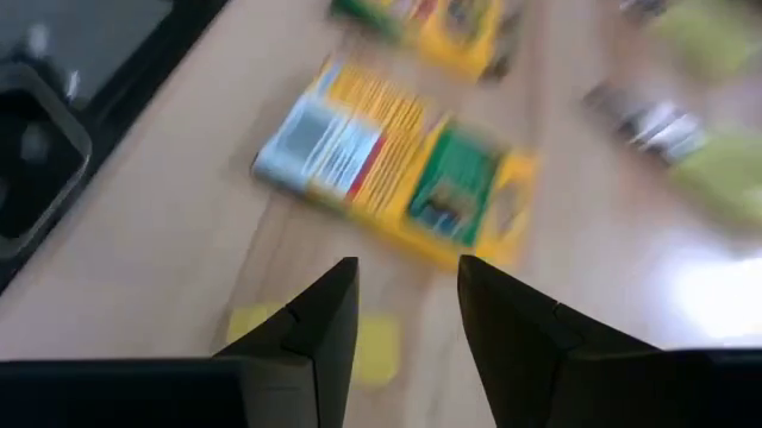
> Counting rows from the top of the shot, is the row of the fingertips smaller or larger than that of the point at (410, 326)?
smaller
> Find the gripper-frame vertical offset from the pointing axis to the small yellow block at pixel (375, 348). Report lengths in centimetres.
down: 3.8
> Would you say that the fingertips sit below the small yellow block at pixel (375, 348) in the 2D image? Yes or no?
no
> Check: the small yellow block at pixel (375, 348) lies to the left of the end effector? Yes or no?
yes
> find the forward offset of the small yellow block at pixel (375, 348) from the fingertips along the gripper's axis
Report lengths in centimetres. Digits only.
1.5
